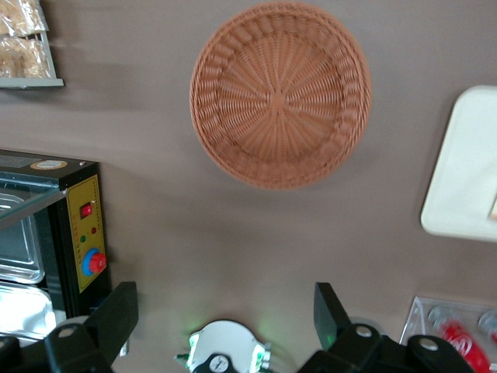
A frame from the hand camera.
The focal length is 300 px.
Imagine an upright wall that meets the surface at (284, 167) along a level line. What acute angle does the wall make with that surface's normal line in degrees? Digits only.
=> 51
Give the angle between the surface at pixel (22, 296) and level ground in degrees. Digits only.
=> 1
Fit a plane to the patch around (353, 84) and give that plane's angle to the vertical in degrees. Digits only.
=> 29
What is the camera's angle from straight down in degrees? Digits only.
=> 21
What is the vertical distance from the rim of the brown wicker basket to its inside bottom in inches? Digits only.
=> 2
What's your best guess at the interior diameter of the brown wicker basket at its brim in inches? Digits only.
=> 11
